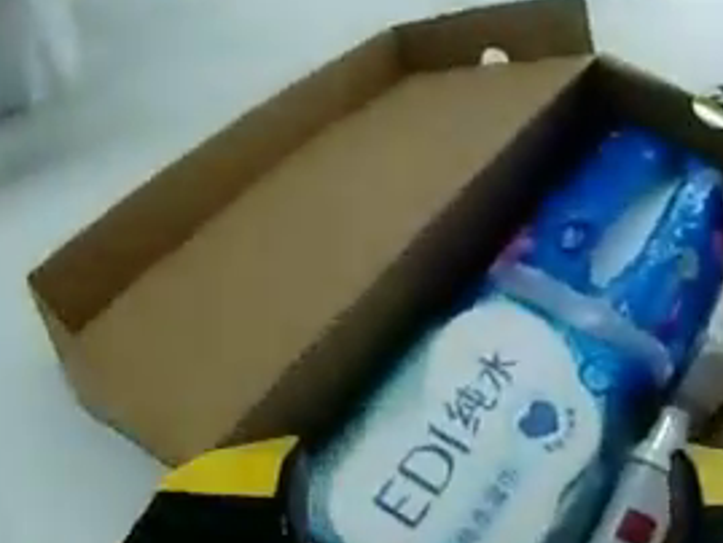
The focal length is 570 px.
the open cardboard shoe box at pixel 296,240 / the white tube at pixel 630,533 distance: 7.3 inches
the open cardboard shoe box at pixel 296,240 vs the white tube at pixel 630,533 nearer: The white tube
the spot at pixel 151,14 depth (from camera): 20.7 inches
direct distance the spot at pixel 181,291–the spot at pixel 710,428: 9.9 inches
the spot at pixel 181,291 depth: 10.2 inches
